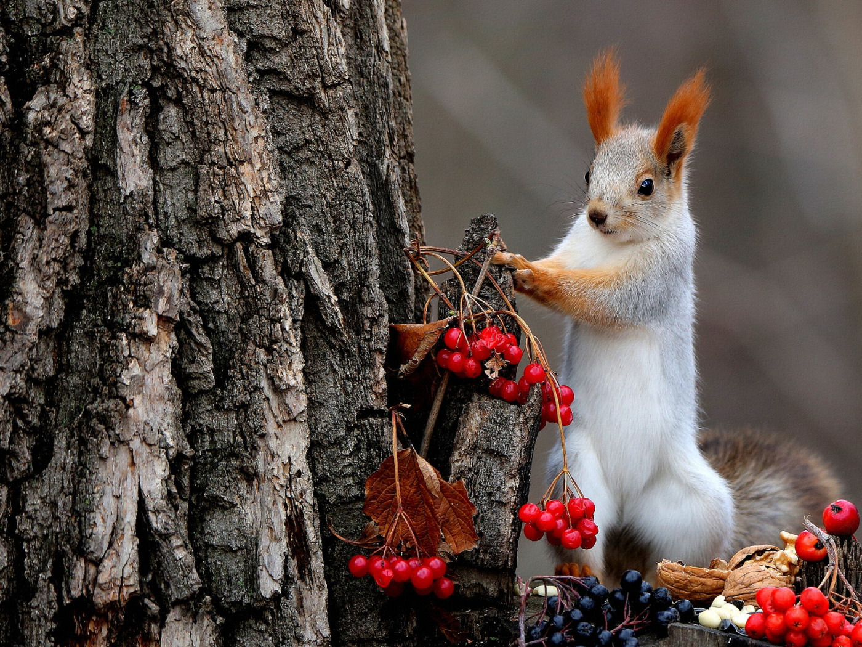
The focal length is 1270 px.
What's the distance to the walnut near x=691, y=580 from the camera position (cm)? 53.6
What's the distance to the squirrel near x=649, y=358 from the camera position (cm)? 64.4
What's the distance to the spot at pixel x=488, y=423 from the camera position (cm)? 52.7
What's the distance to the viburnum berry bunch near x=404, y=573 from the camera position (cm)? 48.2
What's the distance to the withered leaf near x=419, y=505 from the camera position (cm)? 49.6
